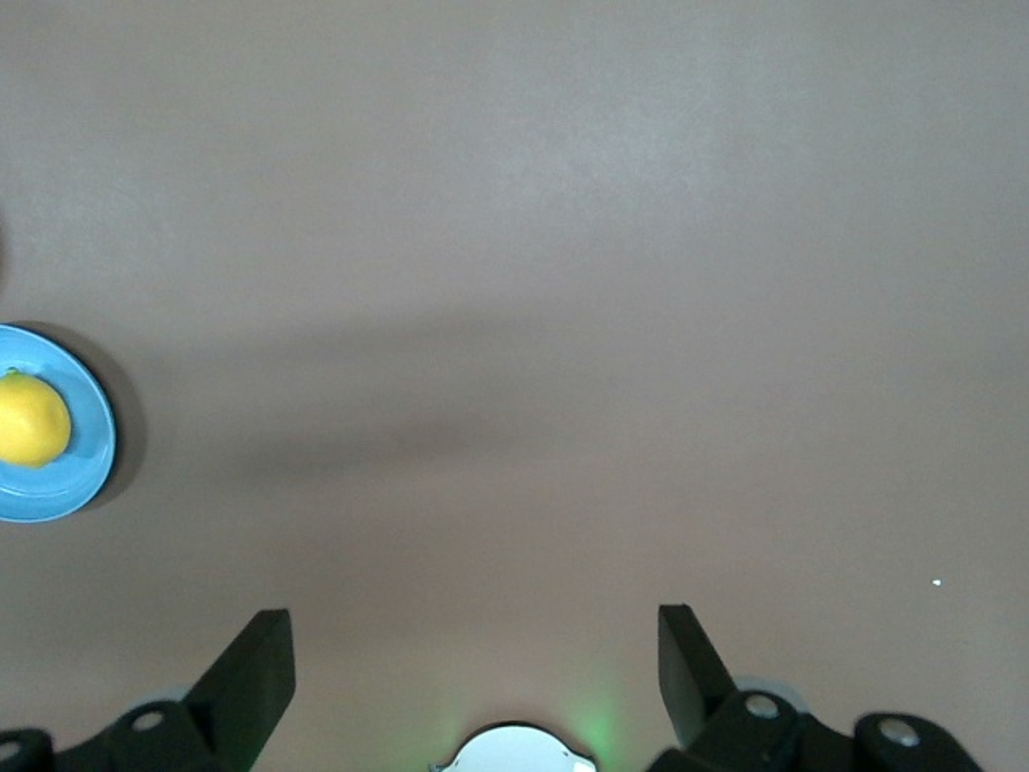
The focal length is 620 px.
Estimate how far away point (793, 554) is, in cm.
64.6
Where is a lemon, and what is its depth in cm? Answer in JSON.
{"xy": [34, 410], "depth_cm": 55.8}
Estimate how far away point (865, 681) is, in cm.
68.6
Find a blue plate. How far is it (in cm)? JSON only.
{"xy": [58, 489], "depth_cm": 62.0}
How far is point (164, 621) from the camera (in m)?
0.67
